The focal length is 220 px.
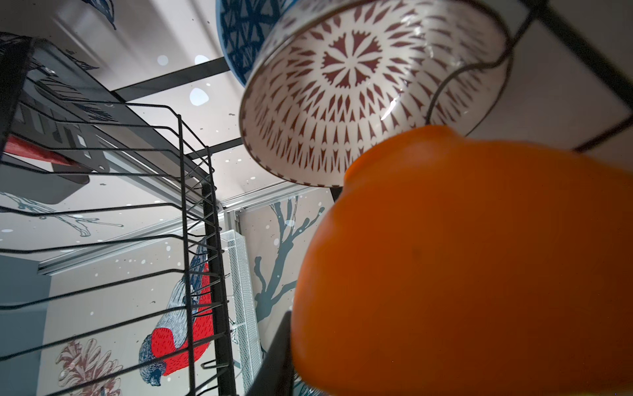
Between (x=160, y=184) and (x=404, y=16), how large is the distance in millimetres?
520

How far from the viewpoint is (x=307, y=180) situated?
14.5 centimetres

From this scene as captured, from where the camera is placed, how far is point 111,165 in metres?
0.276

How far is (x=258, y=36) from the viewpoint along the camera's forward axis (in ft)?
0.393

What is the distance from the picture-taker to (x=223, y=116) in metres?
0.425

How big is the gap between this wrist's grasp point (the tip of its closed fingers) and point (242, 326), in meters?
0.534

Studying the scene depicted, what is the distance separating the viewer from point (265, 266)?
2.085 feet

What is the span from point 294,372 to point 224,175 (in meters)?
0.568

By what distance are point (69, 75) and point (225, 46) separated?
0.420 ft

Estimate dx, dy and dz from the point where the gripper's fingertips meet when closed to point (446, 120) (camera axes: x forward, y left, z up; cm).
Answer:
(2.7, -7.3, 8.9)

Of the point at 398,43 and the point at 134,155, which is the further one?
the point at 134,155

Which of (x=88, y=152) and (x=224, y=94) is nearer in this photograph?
(x=88, y=152)

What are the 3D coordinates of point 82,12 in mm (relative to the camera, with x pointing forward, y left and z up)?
(251, 264, 193)

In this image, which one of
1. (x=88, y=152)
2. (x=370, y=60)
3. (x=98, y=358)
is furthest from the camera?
(x=98, y=358)

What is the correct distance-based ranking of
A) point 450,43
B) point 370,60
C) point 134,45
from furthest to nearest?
point 134,45
point 370,60
point 450,43

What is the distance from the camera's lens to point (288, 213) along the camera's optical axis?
2.238 feet

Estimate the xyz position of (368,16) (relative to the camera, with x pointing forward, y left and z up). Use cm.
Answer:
(10.3, -2.4, 7.8)

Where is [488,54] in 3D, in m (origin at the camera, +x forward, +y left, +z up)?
(0.081, -0.063, 0.048)

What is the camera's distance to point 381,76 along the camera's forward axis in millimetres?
132

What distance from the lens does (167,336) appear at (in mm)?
600

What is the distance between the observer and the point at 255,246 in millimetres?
658

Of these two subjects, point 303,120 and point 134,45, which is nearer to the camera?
point 303,120

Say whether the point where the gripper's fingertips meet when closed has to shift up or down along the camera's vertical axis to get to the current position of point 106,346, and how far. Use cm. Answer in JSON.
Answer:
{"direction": "down", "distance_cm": 33.5}

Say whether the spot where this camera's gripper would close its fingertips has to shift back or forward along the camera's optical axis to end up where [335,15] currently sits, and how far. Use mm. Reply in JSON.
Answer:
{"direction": "back", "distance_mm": 30}

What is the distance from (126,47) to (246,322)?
1.755 feet

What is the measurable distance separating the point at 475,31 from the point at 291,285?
0.618 m
